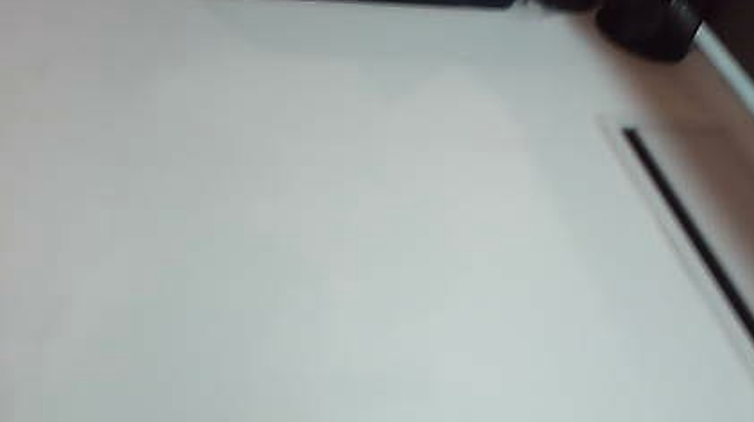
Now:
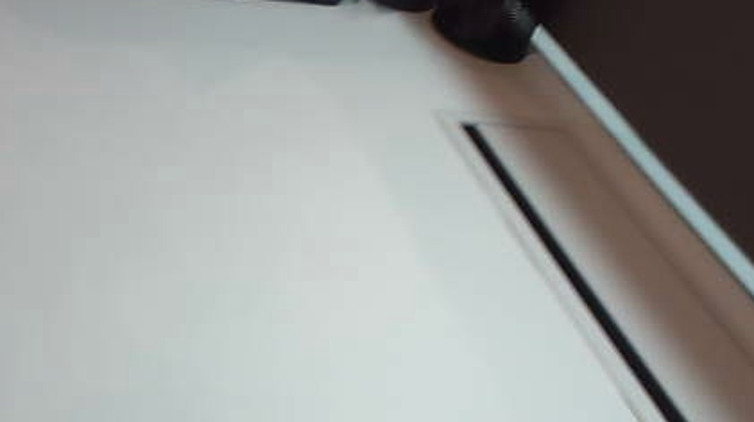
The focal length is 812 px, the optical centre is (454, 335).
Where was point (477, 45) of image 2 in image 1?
[639, 44]
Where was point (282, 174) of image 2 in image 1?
[456, 182]
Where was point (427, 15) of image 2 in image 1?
[591, 15]
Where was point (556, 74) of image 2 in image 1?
[716, 73]
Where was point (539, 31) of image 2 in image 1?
[702, 29]
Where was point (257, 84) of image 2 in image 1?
[434, 93]
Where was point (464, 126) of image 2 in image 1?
[625, 130]
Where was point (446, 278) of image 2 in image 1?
[603, 285]
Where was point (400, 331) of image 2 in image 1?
[559, 336]
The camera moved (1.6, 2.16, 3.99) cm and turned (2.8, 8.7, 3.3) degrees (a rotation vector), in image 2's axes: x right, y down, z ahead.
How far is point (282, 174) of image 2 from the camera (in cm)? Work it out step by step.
Match in image 1: (456, 182)
Lens distortion: small
Corrected for the turn = (456, 182) rotated by (-2.8, -8.7, -3.3) degrees = (325, 225)
Parallax in y = 225 - 174 = 51 px
Pixels from centre = 225 - 335 = -110 px
Depth = (focal length * move down - pixels from centre * move ahead) / parallax = (812 * 2.16 - (-110) * 3.99) / 51 = (1753.92 - (-438.9)) / 51 = 2192.82 / 51 = 43.0 cm
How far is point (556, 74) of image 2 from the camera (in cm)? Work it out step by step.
Match in image 1: (716, 73)
Lens distortion: small
Corrected for the turn = (716, 73) rotated by (-2.8, -8.7, -3.3) degrees = (569, 114)
Parallax in y = 114 - 74 = 40 px
Pixels from centre = 114 - 335 = -221 px
Depth = (focal length * move down - pixels from centre * move ahead) / parallax = (812 * 2.16 - (-221) * 3.99) / 40 = (1753.92 - (-881.79)) / 40 = 2635.71 / 40 = 65.9 cm
